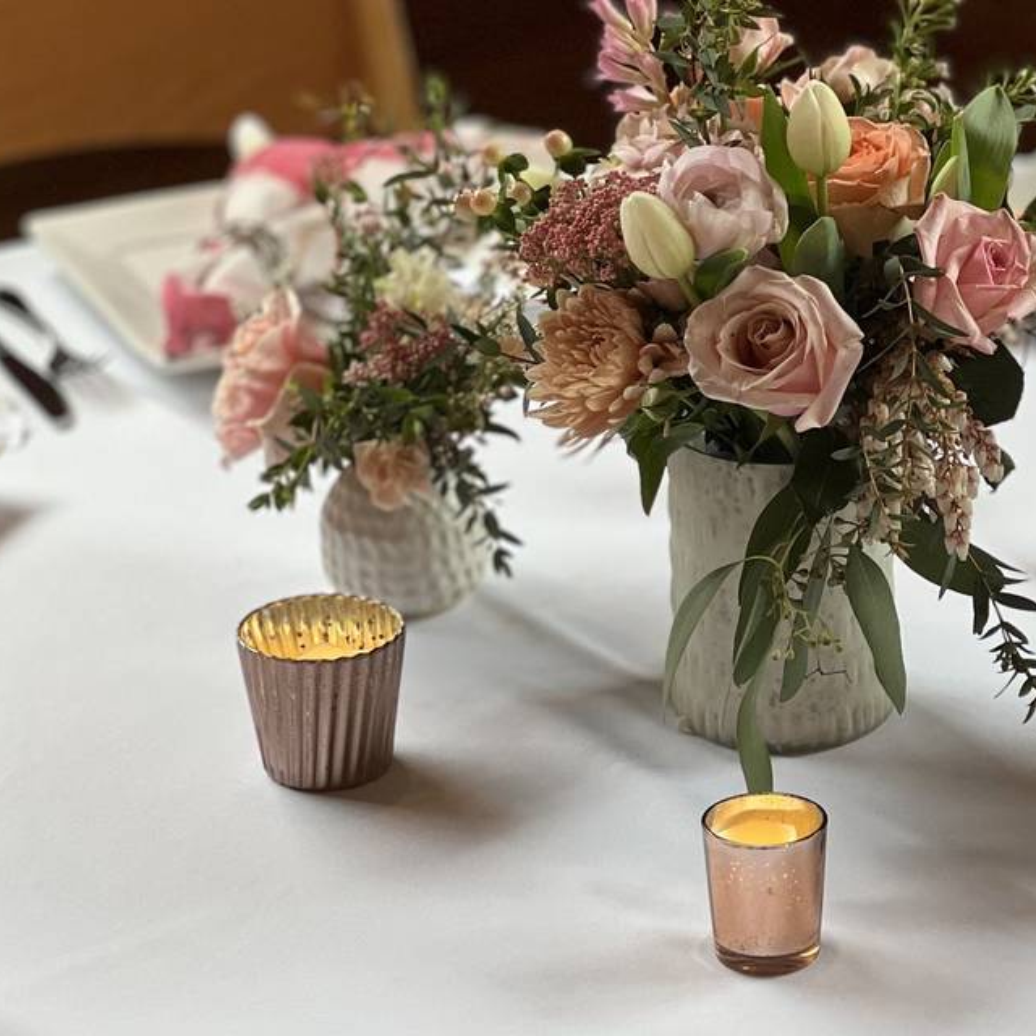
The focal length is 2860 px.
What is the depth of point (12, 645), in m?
1.305
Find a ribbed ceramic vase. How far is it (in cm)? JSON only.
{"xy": [708, 656], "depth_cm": 119.8}
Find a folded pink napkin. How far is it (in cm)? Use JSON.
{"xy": [267, 235], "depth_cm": 161.1}
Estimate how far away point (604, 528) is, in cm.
142.9
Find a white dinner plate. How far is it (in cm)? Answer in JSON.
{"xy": [130, 259], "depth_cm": 176.5}
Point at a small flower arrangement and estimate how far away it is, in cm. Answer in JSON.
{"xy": [382, 348], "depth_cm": 125.7}
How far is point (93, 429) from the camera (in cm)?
154.9
